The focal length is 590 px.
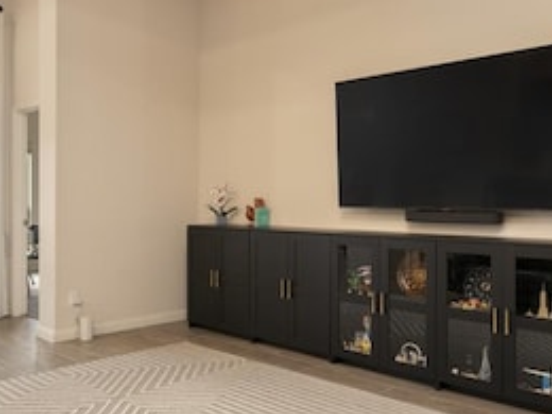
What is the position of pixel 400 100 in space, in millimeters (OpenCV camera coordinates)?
(816, -723, 4126)

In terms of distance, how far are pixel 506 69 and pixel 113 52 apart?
3093 mm

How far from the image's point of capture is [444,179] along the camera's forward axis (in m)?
3.96

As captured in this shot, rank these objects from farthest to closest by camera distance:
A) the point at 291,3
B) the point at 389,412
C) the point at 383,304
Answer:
the point at 291,3
the point at 383,304
the point at 389,412

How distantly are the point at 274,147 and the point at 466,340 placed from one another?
7.26 ft

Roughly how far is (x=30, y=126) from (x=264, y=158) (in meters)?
2.92

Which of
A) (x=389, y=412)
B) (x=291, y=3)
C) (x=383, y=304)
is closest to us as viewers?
(x=389, y=412)

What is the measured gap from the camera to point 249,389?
3593 millimetres

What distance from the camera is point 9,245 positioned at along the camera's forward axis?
557cm

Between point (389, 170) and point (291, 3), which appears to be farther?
point (291, 3)

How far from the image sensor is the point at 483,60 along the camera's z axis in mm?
3752

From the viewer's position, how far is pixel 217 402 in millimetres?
3351

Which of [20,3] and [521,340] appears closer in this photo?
[521,340]

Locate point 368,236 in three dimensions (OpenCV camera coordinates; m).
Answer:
(0.60, 0.20, 4.09)

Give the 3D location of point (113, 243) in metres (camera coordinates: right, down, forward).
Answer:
(-1.43, 0.31, 5.00)

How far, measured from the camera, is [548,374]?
3.39 m

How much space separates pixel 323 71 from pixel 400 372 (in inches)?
91.5

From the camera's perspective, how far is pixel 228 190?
5.41 metres

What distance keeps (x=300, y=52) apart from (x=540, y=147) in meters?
2.07

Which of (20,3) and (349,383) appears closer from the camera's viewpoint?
(349,383)

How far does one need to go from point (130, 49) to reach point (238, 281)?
2.24m

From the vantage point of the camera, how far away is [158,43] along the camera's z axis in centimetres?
532

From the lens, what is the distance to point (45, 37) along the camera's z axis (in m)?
4.63
